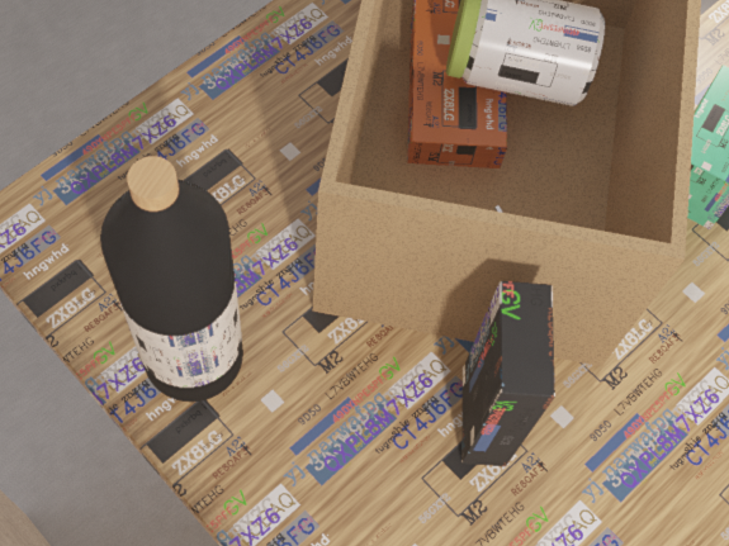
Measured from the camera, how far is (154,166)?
66.5 centimetres

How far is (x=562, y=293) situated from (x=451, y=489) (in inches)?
7.64

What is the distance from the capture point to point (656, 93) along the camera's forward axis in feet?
2.987

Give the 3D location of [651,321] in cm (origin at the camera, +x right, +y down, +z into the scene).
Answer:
(25.7, 4.3, 98.4)

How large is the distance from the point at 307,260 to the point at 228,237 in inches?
10.15

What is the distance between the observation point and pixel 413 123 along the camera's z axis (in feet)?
3.302

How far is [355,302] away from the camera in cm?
93.3

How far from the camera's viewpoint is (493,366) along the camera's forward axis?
2.575 feet

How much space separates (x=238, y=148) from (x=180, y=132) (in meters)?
0.059

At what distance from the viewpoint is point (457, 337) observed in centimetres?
96.3

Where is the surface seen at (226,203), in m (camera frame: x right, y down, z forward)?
(-0.129, -0.065, 1.008)

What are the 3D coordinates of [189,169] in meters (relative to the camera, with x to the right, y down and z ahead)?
(-0.166, -0.099, 1.021)

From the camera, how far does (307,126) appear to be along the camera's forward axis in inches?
41.29

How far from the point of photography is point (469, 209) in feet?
2.525

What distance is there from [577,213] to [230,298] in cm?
38.3

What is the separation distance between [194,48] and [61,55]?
0.257m

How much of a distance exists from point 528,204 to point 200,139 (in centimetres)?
31.7

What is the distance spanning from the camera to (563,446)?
0.930 m
